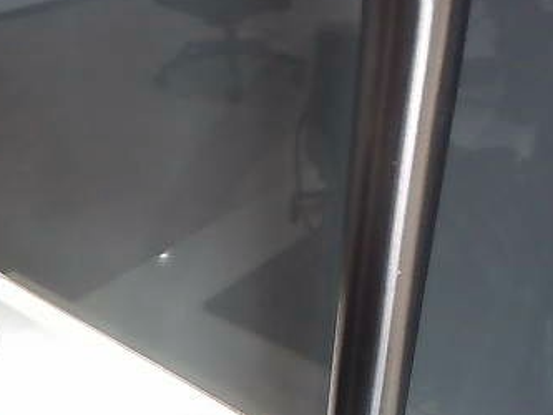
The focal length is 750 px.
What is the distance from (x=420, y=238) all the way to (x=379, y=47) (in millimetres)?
52

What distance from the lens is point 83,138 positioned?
0.394 metres

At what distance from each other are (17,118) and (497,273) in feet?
0.924

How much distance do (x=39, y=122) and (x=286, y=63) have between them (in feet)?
0.589

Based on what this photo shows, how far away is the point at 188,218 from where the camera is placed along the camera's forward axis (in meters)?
0.366

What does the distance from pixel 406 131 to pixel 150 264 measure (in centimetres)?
24.4

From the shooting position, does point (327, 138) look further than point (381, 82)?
Yes

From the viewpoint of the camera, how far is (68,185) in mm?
420

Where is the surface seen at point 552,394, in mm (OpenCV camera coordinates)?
(100, 68, 277)

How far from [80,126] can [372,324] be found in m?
0.233

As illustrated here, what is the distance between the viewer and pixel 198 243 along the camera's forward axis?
369 mm

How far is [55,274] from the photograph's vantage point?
1.535ft

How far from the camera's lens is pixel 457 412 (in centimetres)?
30.8

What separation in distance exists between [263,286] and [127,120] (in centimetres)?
10.4

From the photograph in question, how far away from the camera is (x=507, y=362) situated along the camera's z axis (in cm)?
28.4

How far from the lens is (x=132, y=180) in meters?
0.382

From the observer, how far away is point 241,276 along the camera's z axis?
35.9cm

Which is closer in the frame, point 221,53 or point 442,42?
point 442,42

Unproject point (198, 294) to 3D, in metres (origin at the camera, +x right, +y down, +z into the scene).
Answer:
(-0.040, 0.045, 0.385)

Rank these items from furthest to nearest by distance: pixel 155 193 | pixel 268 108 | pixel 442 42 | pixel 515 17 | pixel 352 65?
pixel 155 193
pixel 268 108
pixel 352 65
pixel 515 17
pixel 442 42

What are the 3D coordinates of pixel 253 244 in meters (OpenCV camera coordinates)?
(-0.011, 0.017, 0.345)

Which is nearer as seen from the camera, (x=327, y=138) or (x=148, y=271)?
(x=327, y=138)

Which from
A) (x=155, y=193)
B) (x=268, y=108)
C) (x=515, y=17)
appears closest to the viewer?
(x=515, y=17)
